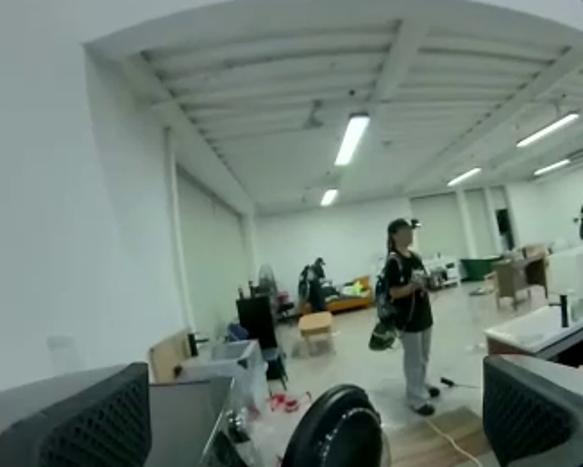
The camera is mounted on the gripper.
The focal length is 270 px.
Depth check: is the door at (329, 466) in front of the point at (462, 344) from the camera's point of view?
Yes.
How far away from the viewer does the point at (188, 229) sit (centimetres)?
The depth is 288.4 centimetres.
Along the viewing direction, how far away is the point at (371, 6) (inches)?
Close to 46.5 inches.
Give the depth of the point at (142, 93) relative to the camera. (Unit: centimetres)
The point at (142, 93) sits about 176.2 centimetres away.
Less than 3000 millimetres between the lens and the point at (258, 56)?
Yes.
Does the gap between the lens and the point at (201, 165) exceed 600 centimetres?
No.
